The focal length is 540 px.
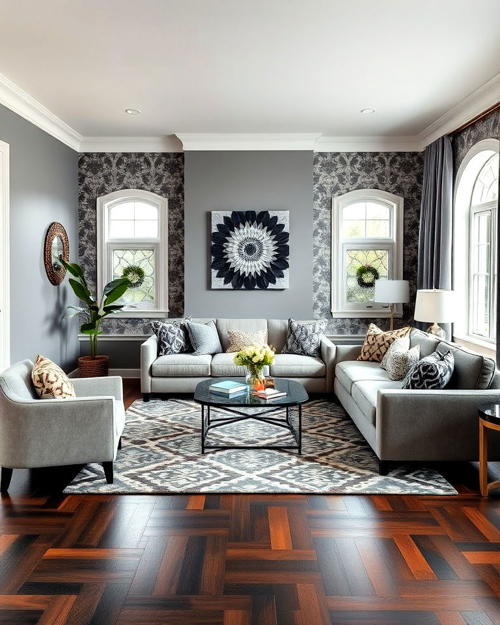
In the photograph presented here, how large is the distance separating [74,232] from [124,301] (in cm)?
103

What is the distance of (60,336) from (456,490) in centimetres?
457

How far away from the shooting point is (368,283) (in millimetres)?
6762

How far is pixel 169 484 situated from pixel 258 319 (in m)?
3.15

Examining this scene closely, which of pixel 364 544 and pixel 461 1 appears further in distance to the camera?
pixel 461 1

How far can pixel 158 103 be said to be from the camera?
5.20 m

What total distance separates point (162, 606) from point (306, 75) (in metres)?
3.97

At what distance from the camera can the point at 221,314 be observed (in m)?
6.61

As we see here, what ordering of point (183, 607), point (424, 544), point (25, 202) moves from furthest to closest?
point (25, 202)
point (424, 544)
point (183, 607)

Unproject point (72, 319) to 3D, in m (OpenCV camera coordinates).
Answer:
(-2.18, 0.09, 6.63)

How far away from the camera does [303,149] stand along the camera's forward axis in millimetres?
6484

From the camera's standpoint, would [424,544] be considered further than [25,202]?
No

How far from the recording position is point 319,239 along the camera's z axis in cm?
674

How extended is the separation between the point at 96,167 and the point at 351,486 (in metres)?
5.12

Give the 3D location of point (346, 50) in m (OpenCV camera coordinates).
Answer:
(0.70, -1.90, 3.91)

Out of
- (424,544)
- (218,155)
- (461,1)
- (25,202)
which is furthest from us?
(218,155)

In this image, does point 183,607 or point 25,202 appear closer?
point 183,607

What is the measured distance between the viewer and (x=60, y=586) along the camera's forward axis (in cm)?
229

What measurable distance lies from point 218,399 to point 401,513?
1.54 meters

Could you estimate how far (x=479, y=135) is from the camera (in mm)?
5078

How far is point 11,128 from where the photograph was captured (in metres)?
4.82

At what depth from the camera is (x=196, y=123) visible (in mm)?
5914

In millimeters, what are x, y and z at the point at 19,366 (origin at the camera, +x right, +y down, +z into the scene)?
(-1516, 358, 3549)
